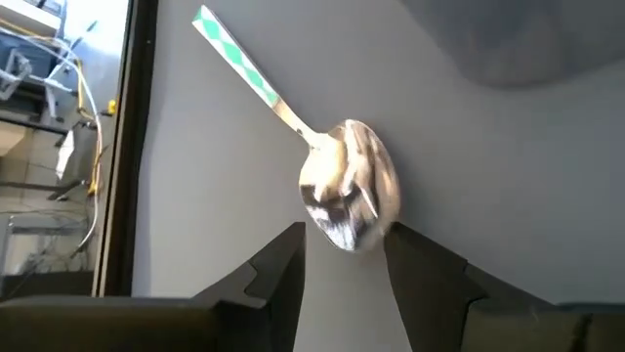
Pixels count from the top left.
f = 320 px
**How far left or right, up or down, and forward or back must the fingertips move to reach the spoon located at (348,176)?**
Right: 0 centimetres, then up: 2 centimetres, then forward: 1 centimetre

